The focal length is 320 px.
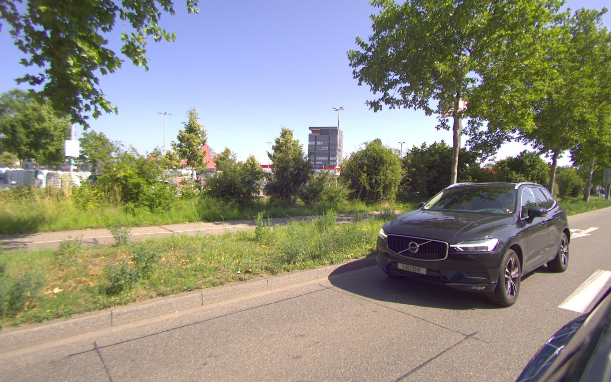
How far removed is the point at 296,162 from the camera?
16655mm

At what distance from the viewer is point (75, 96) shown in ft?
20.2

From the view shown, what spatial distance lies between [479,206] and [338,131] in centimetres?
4067

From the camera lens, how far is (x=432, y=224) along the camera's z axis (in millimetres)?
4371

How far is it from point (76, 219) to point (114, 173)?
2.45 metres

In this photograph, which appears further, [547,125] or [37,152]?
[37,152]

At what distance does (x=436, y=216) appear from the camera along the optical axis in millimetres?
4805

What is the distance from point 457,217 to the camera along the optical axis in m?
4.56

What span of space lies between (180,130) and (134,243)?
1515cm

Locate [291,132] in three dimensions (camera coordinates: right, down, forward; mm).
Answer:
(-840, -4367, 26022)

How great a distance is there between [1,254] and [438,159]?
84.0ft

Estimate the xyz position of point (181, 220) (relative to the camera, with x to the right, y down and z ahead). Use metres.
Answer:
(-4.49, 1.19, 11.82)

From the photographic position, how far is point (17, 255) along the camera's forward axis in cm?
540

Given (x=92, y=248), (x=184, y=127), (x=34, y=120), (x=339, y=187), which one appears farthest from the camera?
(x=34, y=120)

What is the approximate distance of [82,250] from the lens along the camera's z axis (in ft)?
20.6

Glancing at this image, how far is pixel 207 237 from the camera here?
803 cm

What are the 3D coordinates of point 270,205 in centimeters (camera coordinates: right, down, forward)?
(-157, 88, 1585)

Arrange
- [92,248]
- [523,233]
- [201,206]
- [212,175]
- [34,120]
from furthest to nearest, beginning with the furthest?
[34,120], [212,175], [201,206], [92,248], [523,233]

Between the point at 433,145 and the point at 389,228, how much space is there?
2469 centimetres

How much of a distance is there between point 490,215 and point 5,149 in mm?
34262

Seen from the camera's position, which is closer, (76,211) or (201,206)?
(76,211)

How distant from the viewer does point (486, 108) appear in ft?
51.3

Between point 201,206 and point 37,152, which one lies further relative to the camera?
point 37,152
